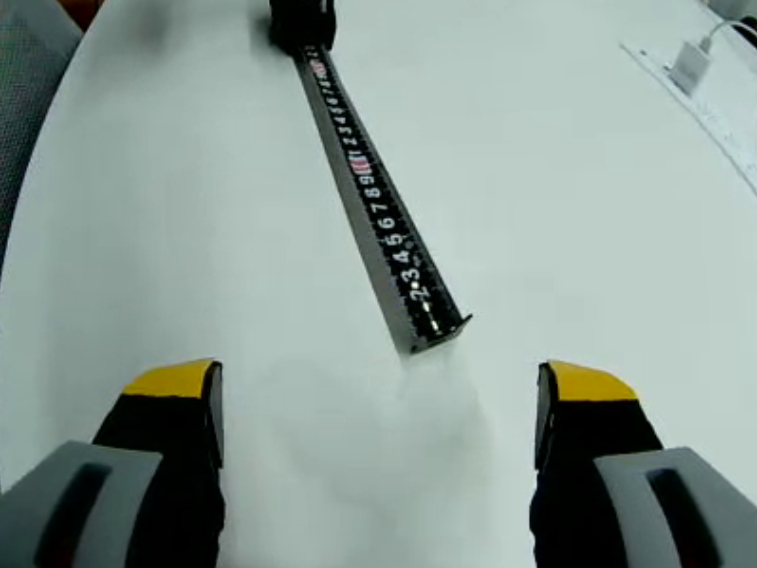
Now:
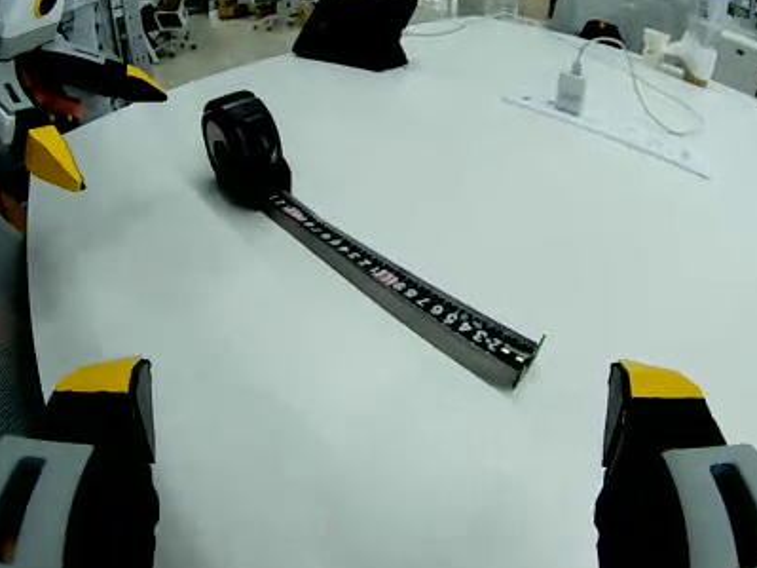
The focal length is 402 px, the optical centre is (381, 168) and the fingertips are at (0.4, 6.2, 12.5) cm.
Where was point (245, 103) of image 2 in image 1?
out of view
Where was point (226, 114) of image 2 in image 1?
out of view
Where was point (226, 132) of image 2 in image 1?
out of view
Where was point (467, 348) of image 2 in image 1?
[388, 285]
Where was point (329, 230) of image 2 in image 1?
[339, 96]
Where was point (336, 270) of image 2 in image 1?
[322, 139]
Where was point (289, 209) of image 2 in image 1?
[315, 64]
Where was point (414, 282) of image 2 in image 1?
[384, 182]
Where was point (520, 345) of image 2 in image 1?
[444, 311]
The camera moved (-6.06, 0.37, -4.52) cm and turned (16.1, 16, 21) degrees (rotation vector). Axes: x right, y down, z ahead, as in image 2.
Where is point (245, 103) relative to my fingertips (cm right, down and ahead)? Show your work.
Match in image 1: out of view, so can't triangulate
Estimated depth ≈ 31.0 cm
Right of the camera ≈ -11.0 cm
Down from the camera ≈ -5.3 cm
Offset = (right, down, depth) - fingertips = (-11.0, -5.3, 31.0) - (0.4, 6.2, 12.5) = (-11.4, -11.5, 18.5) cm
Between the fingers? no
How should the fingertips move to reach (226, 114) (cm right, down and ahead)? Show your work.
Match in image 1: out of view, so can't triangulate
Estimated depth ≈ 29.9 cm
Right of the camera ≈ -12.2 cm
Down from the camera ≈ -4.2 cm
Offset = (right, down, depth) - fingertips = (-12.2, -4.2, 29.9) - (0.4, 6.2, 12.5) = (-12.6, -10.4, 17.4) cm
Between the fingers? no
